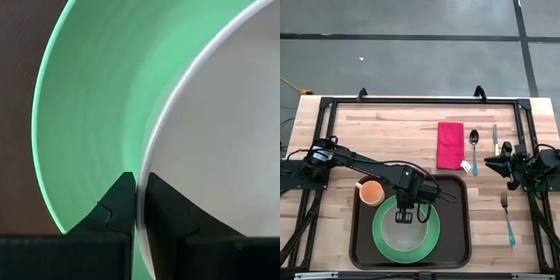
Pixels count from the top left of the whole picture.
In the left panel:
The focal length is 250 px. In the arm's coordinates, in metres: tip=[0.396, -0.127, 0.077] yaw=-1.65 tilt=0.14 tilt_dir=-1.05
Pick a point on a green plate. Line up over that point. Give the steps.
Green plate: pixel (85, 116)
Going straight down, the gripper lands at: (122, 143)
Offset right in the picture ≈ -0.025 m
Offset up in the picture ≈ 0.020 m
Picture right, in the arm's axes = (cos(yaw), sin(yaw)) = (cos(-1.65), sin(-1.65)) = (-0.079, -0.997)
Picture up, in the arm's axes = (-sin(yaw), cos(yaw)) = (0.997, -0.079)
Move = offset right × picture right + offset up × picture up = -0.025 × (-0.079, -0.997) + 0.020 × (0.997, -0.079) = (0.022, 0.023) m
Goal = tip + move = (0.396, -0.127) + (0.022, 0.023) = (0.418, -0.104) m
Length of the move = √(0.022² + 0.023²) = 0.032 m
Lined up to begin with (within 0.02 m)? 0.032 ≥ 0.02, so no
